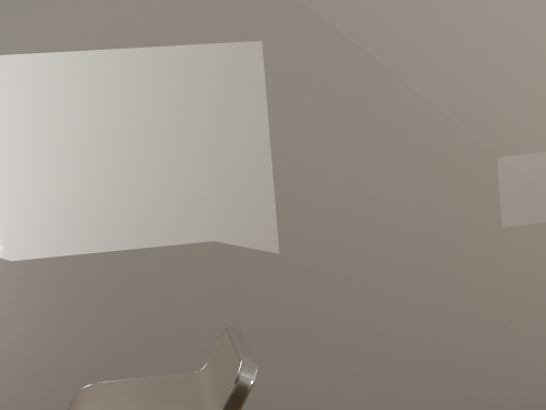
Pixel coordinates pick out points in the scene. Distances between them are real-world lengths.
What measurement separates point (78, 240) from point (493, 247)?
1707 mm

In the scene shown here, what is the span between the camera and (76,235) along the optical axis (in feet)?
11.9

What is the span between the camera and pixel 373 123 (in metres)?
3.86

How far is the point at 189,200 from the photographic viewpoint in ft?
12.2

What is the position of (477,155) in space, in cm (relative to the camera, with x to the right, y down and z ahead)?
(85, -21, 398)

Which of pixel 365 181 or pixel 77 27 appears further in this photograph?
pixel 365 181

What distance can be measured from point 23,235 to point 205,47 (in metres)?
0.99

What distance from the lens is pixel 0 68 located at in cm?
351

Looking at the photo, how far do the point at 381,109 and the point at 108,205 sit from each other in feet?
3.77

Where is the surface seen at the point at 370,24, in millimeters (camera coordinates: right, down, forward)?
(392, -727, 3822)

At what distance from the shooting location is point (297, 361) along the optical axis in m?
3.87

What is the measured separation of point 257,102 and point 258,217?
0.45 meters

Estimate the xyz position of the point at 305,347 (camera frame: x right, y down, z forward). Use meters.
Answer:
(0.13, 0.57, 3.87)

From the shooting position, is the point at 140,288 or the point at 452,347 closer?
the point at 140,288

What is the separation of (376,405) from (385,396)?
2.0 inches

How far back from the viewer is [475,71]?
155 inches

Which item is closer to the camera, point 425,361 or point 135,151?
point 135,151

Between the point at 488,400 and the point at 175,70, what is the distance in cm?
190

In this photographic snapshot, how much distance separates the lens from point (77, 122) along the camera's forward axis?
11.8 ft

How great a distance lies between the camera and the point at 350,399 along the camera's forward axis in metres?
3.94

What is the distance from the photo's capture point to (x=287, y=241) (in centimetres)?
382
